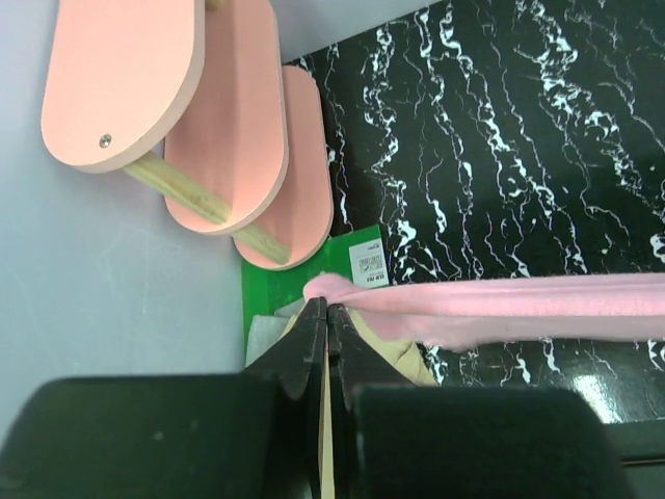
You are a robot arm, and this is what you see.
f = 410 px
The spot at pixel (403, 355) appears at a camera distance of 0.514 metres.
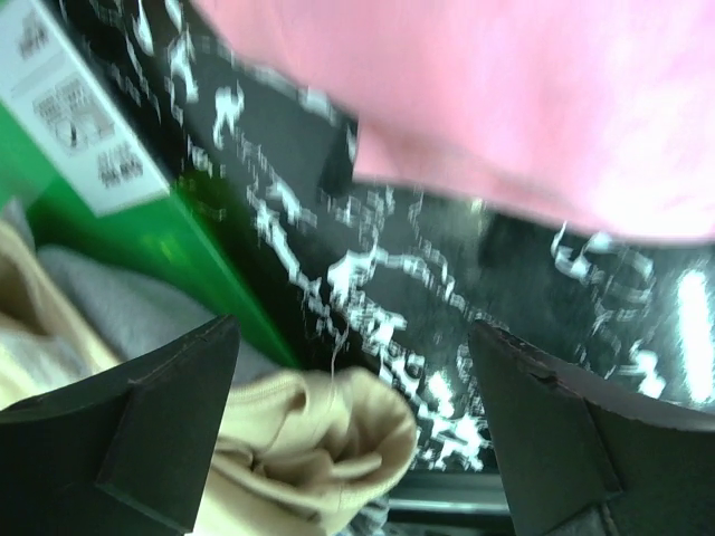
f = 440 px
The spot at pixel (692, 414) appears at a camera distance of 0.072 metres.
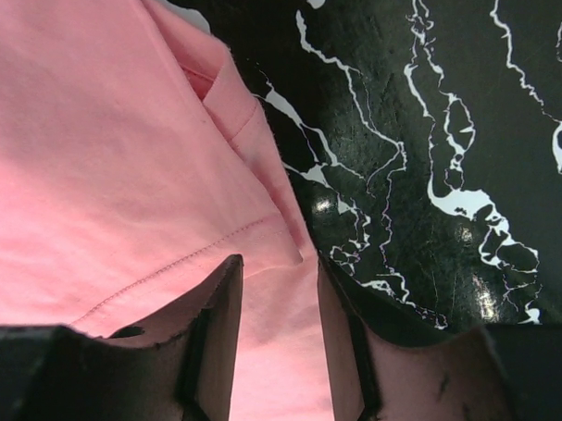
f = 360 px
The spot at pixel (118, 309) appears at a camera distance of 0.162 metres.
